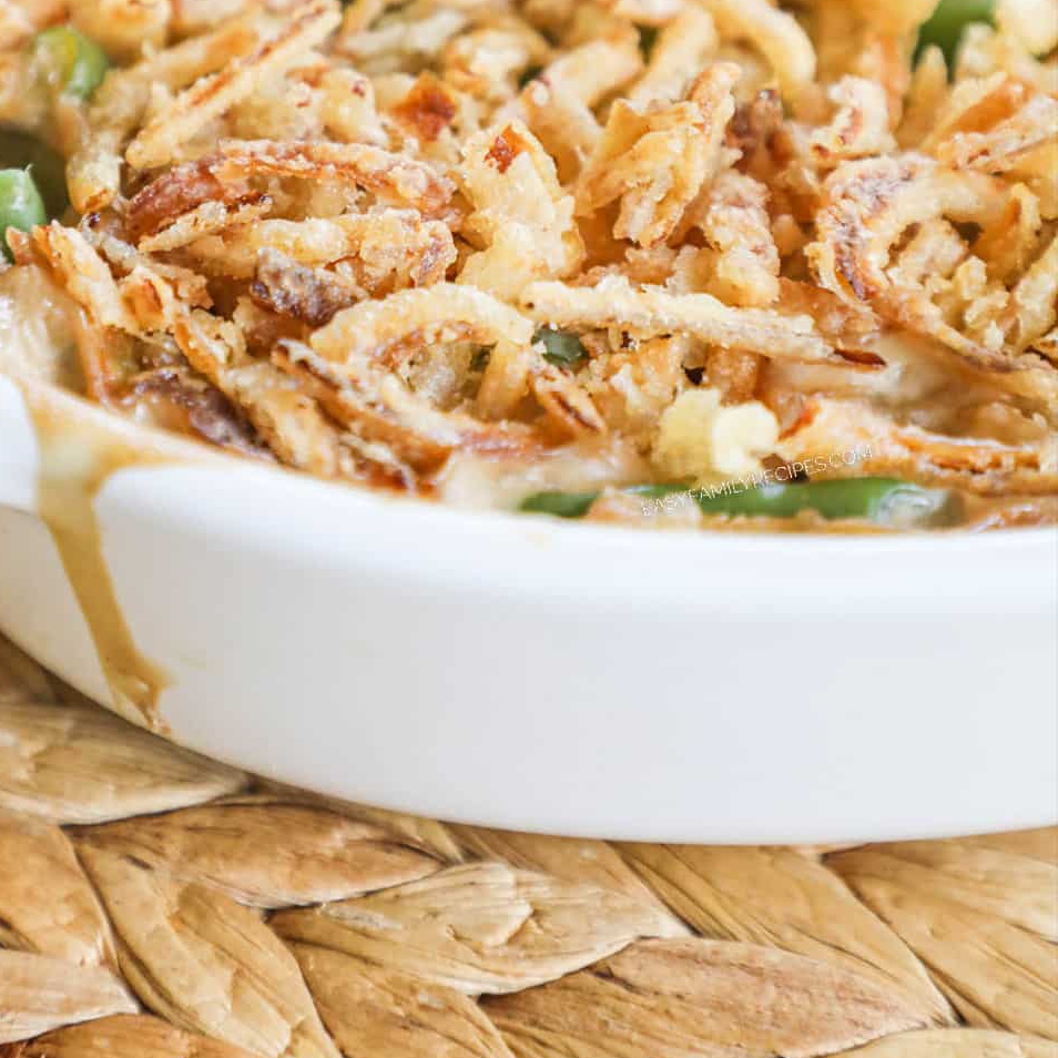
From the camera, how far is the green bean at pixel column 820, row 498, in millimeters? Around 346mm.
